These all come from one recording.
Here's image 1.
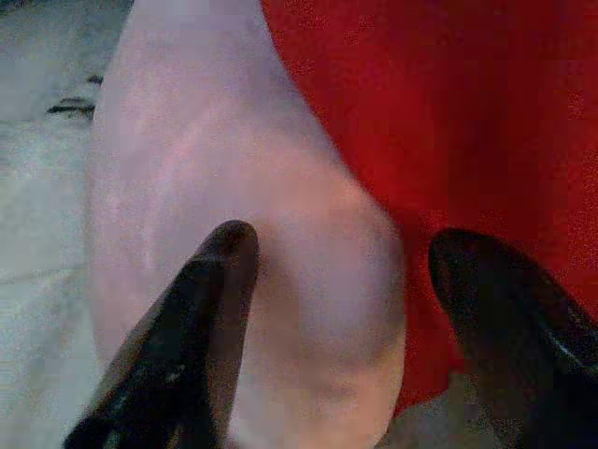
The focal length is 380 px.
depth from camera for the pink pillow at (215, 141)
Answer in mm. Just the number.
138
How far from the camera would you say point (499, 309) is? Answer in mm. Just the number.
71
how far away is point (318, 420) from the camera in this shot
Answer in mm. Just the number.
116
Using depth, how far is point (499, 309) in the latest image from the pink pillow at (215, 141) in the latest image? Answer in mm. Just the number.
106
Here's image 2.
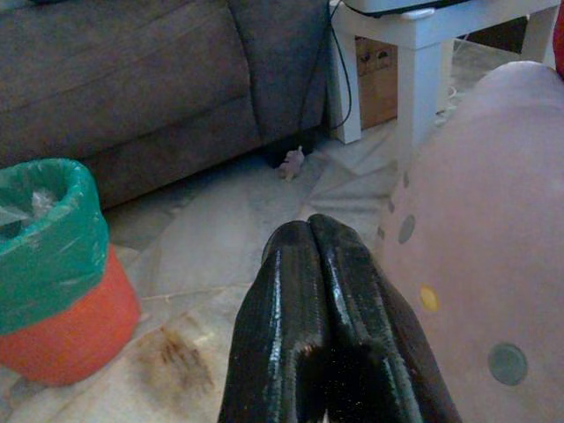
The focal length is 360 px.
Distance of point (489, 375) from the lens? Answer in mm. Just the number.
355
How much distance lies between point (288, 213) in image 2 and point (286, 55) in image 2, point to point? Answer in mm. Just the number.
356
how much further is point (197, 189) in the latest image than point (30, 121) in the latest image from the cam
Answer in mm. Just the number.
339
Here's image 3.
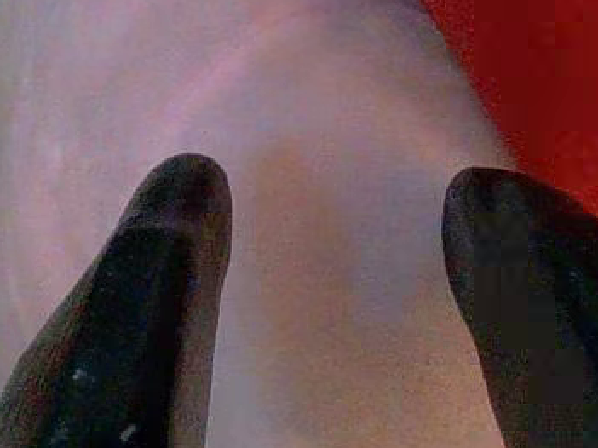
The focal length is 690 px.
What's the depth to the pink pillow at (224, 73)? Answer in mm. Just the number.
158
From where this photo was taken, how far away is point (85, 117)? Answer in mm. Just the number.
191
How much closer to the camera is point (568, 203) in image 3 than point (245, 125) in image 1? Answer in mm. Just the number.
44
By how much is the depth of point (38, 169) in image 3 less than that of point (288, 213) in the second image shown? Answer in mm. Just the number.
613
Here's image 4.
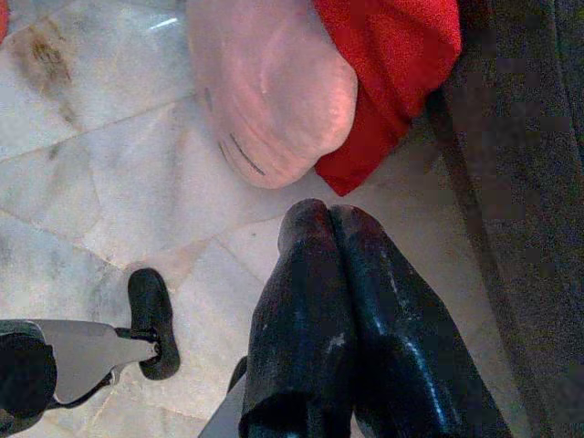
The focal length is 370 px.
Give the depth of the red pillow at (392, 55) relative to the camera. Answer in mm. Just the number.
306
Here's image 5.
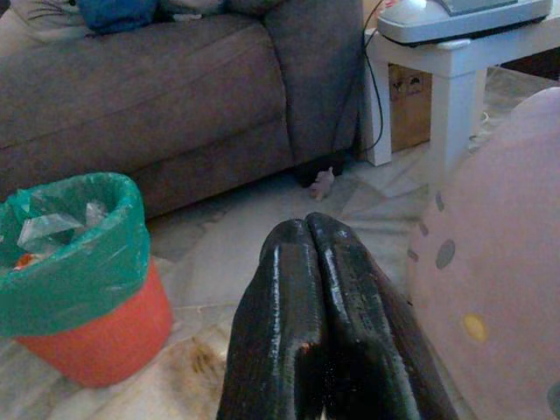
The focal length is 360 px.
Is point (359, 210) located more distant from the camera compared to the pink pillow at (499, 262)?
Yes.
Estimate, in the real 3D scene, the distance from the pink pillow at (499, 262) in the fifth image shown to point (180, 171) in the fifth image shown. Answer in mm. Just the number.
651
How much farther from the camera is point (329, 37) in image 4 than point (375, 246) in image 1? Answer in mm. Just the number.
249
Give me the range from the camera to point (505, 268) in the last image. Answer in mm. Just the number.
385
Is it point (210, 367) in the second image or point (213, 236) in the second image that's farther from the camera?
point (213, 236) in the second image
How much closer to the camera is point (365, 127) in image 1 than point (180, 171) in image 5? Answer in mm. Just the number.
713
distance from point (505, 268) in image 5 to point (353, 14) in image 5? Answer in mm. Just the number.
642
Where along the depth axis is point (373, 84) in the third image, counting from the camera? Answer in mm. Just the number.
135
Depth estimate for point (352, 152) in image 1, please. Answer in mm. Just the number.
108
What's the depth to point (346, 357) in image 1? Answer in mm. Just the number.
106
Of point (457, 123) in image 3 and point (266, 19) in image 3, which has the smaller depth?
point (457, 123) in image 3
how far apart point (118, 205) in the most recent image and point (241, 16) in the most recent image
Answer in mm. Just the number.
491
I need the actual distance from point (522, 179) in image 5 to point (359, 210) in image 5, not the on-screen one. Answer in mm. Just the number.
461
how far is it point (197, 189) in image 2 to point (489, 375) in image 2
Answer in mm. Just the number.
780
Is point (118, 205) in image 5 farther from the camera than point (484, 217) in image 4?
Yes.
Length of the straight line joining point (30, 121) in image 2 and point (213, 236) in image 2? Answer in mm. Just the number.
402
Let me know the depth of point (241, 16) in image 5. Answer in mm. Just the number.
748
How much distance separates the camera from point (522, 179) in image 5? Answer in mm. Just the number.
406
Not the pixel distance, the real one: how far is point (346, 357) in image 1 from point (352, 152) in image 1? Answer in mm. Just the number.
58
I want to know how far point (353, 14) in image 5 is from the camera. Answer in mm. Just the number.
784
